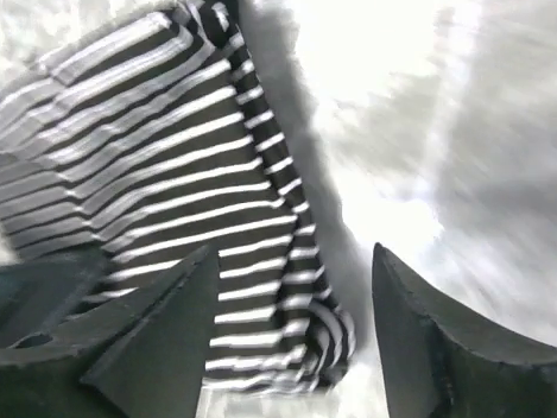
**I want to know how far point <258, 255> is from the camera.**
0.201 m

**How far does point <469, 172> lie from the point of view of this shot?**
0.161 m

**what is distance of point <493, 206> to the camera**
0.161 m

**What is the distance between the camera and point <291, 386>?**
0.213 m

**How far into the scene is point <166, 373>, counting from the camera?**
0.099 m

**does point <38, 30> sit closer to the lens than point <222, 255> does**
no

